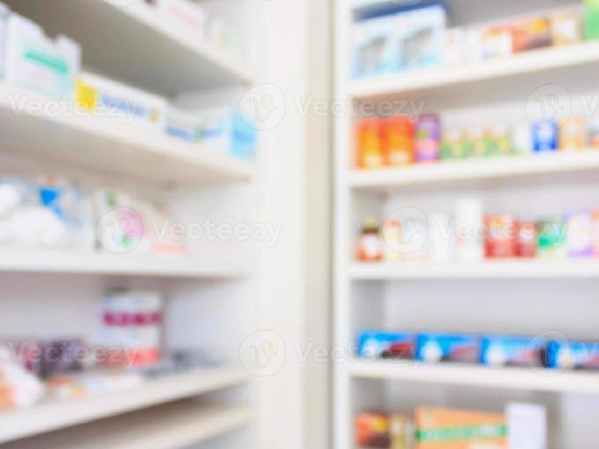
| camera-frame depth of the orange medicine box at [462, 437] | 4 ft. |
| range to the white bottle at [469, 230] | 4 ft. |
